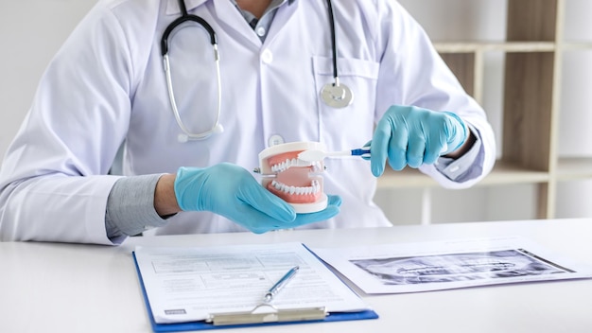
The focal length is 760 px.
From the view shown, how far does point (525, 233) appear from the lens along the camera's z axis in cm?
130

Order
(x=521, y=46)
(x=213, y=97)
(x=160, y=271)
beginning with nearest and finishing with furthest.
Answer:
(x=160, y=271)
(x=213, y=97)
(x=521, y=46)

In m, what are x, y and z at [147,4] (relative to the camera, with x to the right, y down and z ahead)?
(-0.28, -0.31, 1.43)

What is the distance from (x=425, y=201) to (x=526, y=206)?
390 millimetres

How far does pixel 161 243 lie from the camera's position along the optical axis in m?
1.22

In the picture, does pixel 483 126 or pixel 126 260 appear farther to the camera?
pixel 483 126

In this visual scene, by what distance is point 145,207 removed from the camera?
3.95 ft

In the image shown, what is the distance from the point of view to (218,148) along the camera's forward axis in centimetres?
144

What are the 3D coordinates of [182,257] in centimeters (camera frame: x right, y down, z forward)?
(-17, 13, 111)

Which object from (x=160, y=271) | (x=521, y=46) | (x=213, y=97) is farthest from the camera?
(x=521, y=46)

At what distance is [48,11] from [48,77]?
1.01m

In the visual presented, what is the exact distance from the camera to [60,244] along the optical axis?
47.8 inches

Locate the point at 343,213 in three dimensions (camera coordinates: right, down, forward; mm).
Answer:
(97, 95, 1542)

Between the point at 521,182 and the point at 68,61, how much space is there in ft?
5.13

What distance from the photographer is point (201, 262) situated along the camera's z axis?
3.54ft

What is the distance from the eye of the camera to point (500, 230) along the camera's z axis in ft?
4.33

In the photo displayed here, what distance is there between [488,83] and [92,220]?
6.11ft

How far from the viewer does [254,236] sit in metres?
1.28

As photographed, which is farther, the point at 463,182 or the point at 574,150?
the point at 574,150

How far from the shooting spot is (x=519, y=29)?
8.45 feet

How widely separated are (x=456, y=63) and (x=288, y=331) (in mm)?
1865

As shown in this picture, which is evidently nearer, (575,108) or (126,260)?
(126,260)

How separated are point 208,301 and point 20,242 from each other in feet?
1.56
